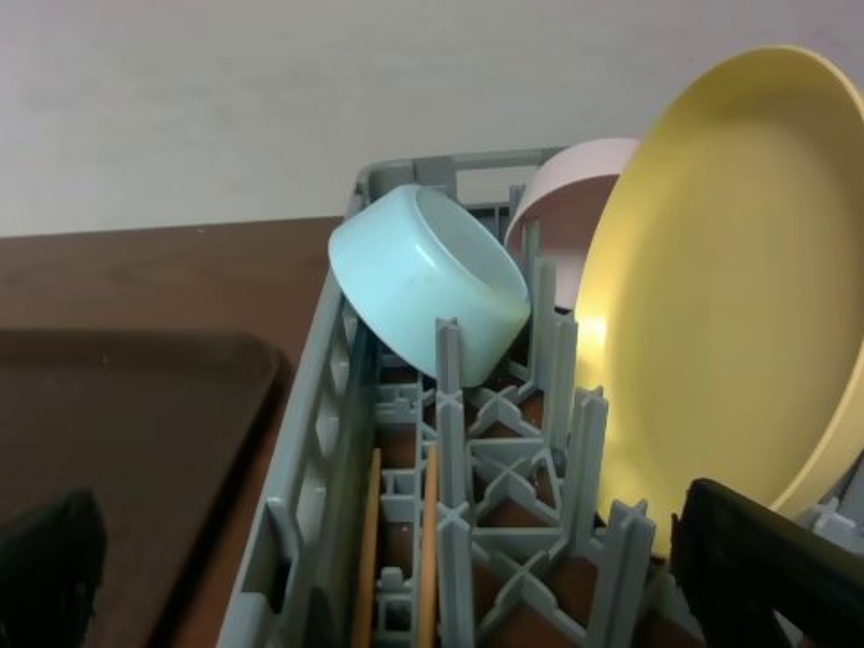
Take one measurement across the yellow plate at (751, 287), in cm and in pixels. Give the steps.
Real span ≈ 17.9 cm
Opposite edges: (664, 553), (828, 63)
Span in pixels = √((828 − 664)² + (553 − 63)²) = 517 px
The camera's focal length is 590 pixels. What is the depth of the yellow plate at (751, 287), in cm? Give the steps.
Depth = focal length × real span / span in pixels = 590 × 17.9 / 517 = 20.4 cm
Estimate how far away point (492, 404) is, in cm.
31.6
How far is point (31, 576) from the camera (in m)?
0.077
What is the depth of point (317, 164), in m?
0.581
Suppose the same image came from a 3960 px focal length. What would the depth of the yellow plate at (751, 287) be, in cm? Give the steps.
Depth = focal length × real span / span in pixels = 3960 × 17.9 / 517 = 137.1 cm
